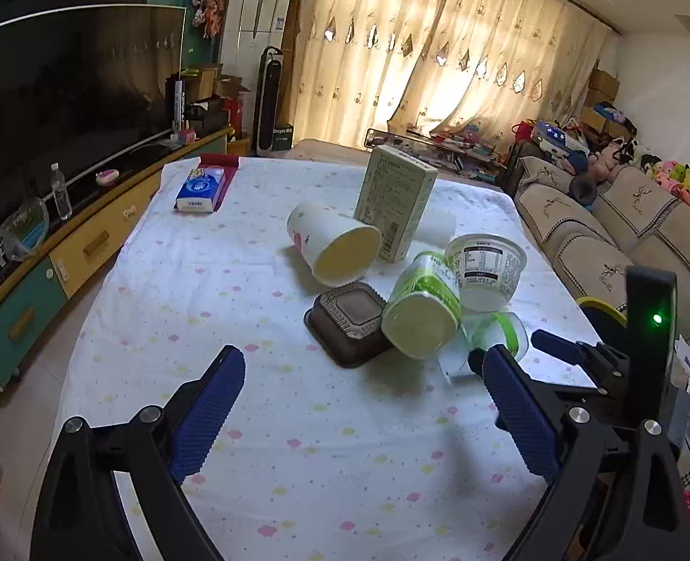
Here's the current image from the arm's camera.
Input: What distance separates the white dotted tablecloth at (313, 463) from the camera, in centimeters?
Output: 18.4 cm.
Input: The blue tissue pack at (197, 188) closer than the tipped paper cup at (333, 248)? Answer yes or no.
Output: No.
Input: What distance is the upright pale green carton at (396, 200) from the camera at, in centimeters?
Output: 32.8 cm.
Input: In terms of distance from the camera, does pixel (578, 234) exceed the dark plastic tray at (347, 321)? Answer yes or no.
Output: Yes.
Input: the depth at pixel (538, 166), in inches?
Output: 74.0 in.
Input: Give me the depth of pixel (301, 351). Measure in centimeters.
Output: 25.2 cm.
